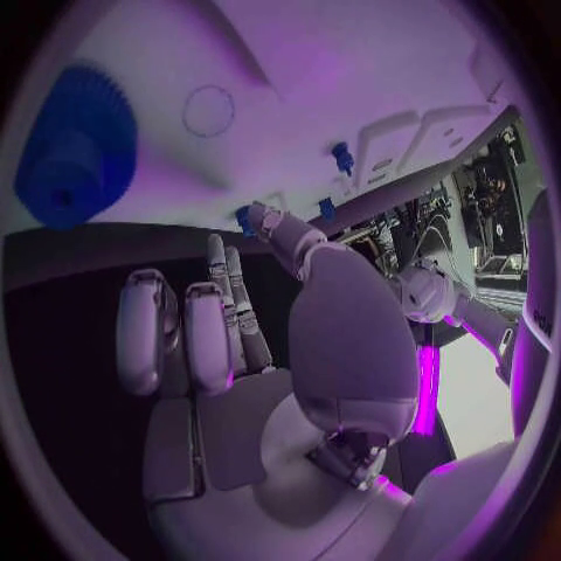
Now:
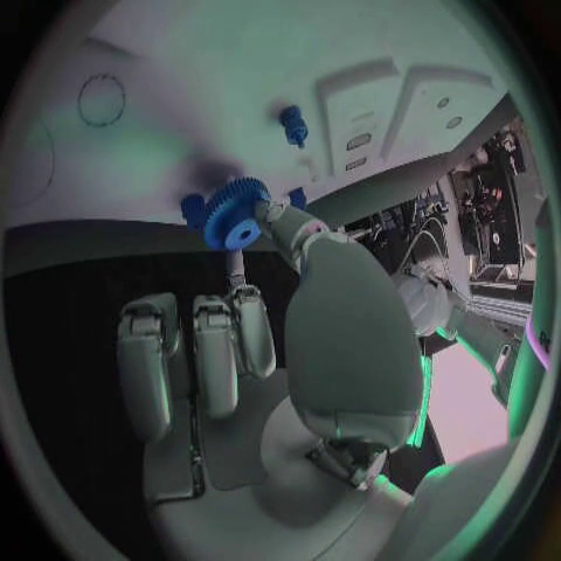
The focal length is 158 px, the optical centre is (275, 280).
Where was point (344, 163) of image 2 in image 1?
[368, 178]
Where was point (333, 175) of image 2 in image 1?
[358, 187]
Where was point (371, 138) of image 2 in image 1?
[391, 161]
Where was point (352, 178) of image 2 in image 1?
[371, 187]
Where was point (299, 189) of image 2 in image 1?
[328, 199]
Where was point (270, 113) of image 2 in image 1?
[326, 149]
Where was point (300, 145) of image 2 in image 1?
[349, 172]
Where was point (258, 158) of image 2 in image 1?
[308, 178]
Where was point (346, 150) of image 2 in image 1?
[372, 170]
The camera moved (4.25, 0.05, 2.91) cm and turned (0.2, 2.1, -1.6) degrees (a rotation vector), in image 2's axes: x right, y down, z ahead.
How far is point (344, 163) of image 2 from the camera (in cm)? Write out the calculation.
Same point in image 1: (368, 178)
Lens distortion: too large to triangulate
Depth by eye ≈ 14.6 cm
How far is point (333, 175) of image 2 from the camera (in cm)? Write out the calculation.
Same point in image 1: (358, 187)
Lens distortion: too large to triangulate
Depth by eye ≈ 17.3 cm
